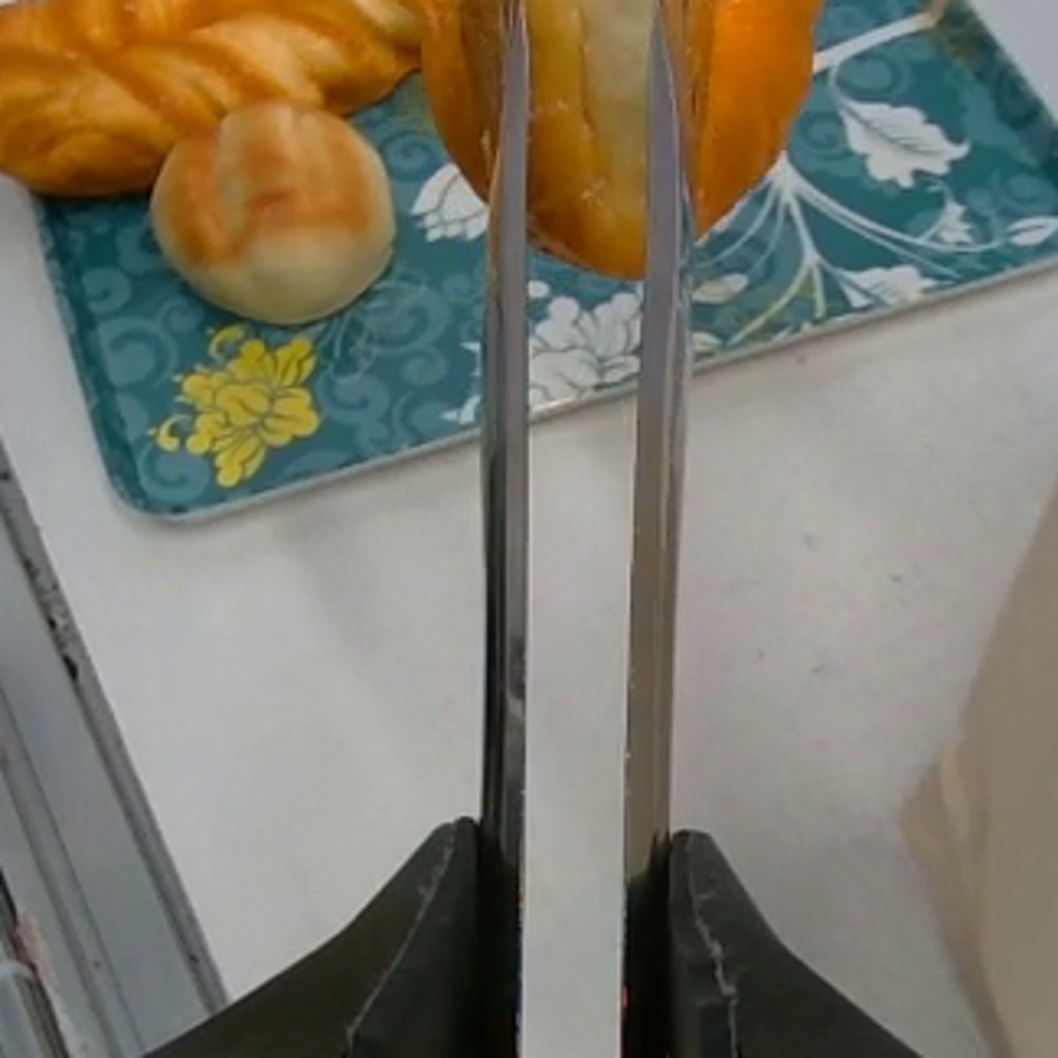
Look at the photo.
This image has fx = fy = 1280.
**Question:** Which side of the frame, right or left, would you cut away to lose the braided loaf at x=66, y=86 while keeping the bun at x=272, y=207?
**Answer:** left

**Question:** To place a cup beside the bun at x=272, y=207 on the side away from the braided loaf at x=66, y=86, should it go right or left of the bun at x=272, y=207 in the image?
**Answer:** right

